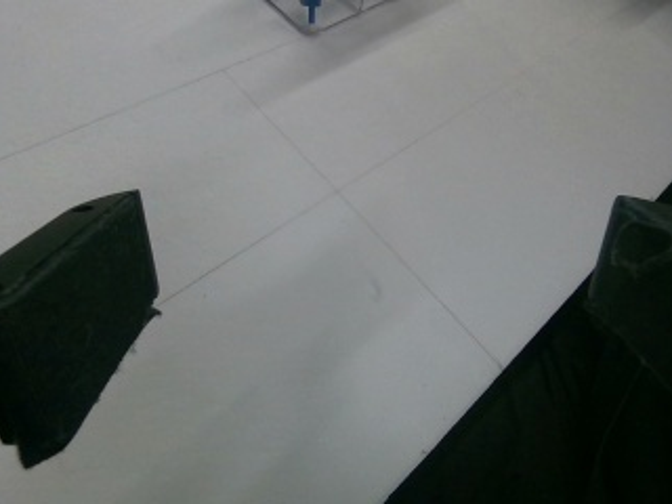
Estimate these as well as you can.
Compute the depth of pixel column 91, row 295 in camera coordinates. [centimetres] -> 7.2
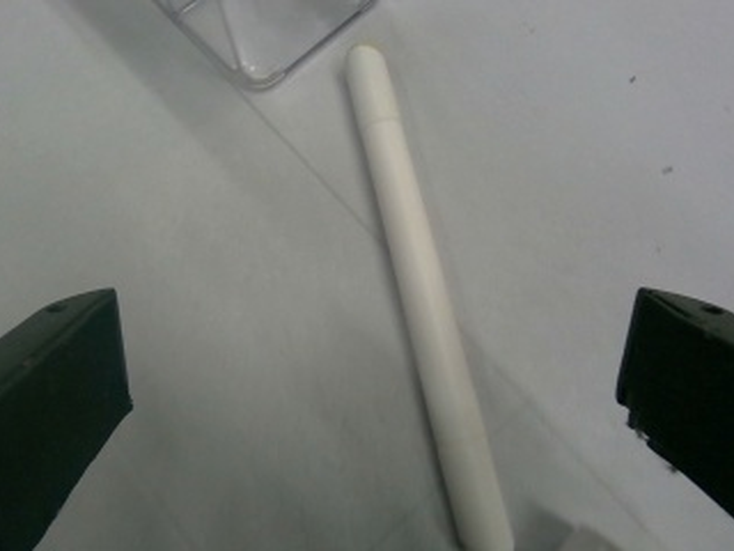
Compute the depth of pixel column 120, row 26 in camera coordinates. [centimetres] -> 16.2
